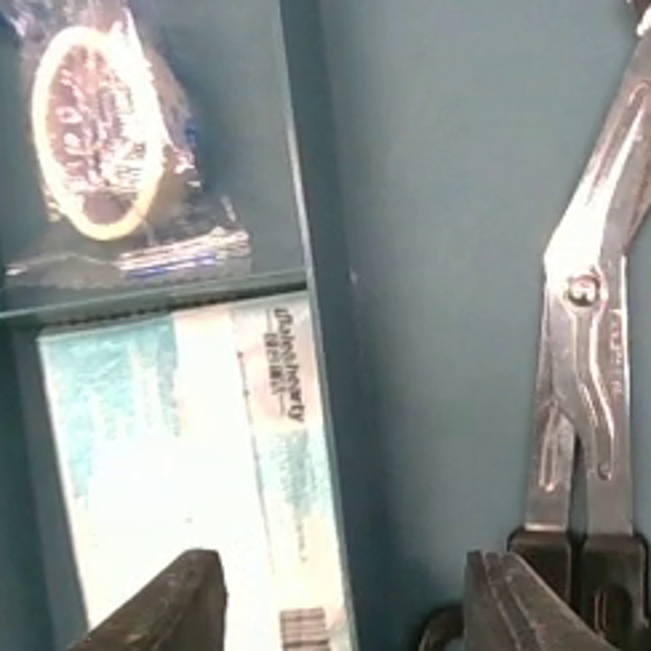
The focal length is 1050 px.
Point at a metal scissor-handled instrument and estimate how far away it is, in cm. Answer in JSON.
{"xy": [596, 569], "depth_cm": 18.8}
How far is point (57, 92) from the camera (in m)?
0.192
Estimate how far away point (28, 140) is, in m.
0.200
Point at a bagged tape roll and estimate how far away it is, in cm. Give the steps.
Pixel: (116, 164)
Edge pixels: (95, 28), (126, 236)
Apparent span = sqrt((126 - 95)^2 + (236 - 28)^2) = 210 px
True span: about 3.7 cm
Depth = focal length * true span / apparent span = 1050 * 3.7 / 210 = 18.5 cm
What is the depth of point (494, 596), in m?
0.122
